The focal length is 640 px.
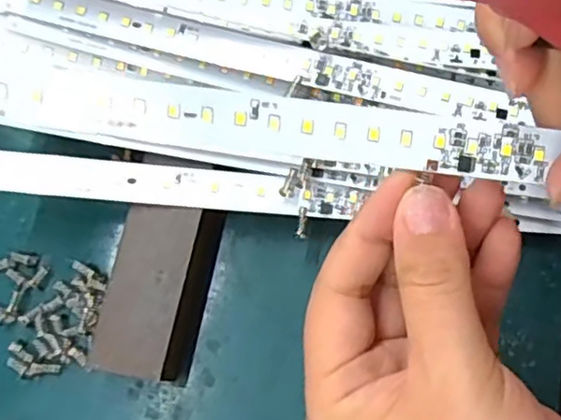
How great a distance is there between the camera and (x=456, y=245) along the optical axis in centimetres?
17.7

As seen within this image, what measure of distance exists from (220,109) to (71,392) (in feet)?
0.516

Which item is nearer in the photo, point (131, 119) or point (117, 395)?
point (131, 119)

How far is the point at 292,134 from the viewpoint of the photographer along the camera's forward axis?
19.4 cm

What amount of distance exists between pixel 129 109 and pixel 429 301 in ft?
0.345

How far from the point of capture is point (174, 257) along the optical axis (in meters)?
0.278

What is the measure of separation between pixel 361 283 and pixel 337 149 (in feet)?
0.142

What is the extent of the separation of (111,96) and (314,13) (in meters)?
0.126

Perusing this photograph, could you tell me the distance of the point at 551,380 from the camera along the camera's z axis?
25.9 centimetres

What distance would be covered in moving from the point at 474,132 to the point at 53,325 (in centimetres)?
20.3

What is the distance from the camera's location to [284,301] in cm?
28.6

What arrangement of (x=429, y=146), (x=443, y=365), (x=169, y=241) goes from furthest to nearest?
(x=169, y=241) > (x=429, y=146) > (x=443, y=365)

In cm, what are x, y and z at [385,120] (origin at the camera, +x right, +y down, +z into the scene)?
(3.2, -2.7, 18.9)

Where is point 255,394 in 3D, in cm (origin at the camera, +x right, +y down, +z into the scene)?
(-0.9, 7.9, 27.6)

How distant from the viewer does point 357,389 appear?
0.188 m

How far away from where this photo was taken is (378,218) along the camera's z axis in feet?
0.635

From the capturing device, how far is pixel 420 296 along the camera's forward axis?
172 mm

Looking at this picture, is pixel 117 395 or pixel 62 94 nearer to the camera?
pixel 62 94

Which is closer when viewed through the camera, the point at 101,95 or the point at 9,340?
the point at 101,95

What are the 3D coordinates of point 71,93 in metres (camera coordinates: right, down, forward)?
(-0.060, -0.035, 0.201)

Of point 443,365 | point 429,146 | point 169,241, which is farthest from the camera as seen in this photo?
point 169,241

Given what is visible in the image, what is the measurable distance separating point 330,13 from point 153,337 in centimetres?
16.1

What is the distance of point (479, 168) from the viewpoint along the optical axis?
186 mm
